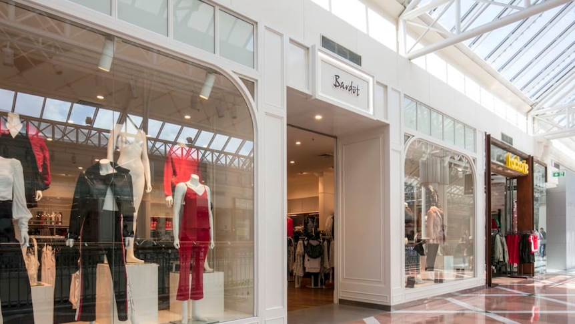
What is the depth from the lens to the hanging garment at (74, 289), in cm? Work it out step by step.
Opposite edges: (77, 270), (74, 309)
Real span across the view ≈ 32.2 cm
Apparent span = √((77 − 74)² + (309 − 270)²) = 39 px
Focal length ≈ 470 px
Distance = focal length × real span / apparent span = 470 × 32.2 / 39 = 388.1 cm
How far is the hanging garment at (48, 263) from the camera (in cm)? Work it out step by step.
Opposite edges: (48, 244), (48, 284)
Real span across the view ≈ 31.4 cm
Apparent span = 284 − 244 = 40 px
Distance = focal length × real span / apparent span = 470 × 31.4 / 40 = 368.9 cm
